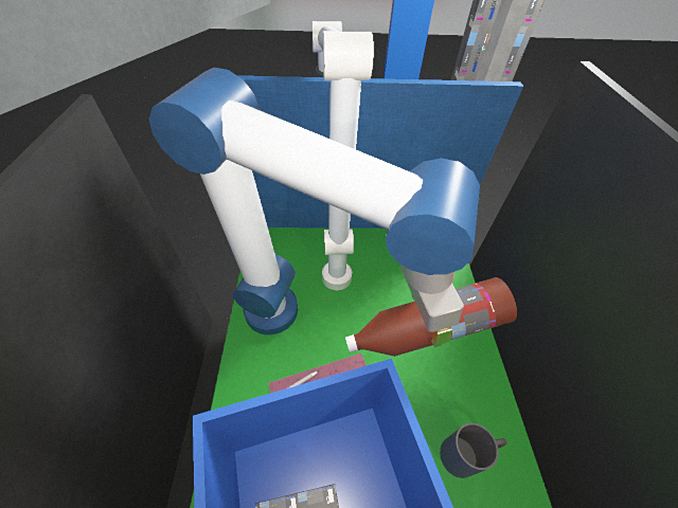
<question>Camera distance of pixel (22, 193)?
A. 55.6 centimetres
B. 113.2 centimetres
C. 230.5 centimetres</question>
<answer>A</answer>
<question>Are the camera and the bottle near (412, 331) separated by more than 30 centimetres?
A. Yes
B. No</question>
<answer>A</answer>
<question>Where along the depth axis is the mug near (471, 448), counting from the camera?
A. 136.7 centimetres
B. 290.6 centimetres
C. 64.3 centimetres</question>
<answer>C</answer>
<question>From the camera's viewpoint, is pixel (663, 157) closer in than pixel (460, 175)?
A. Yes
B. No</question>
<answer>B</answer>
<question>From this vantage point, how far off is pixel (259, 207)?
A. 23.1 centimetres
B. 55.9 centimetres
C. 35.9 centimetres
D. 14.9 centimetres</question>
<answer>B</answer>
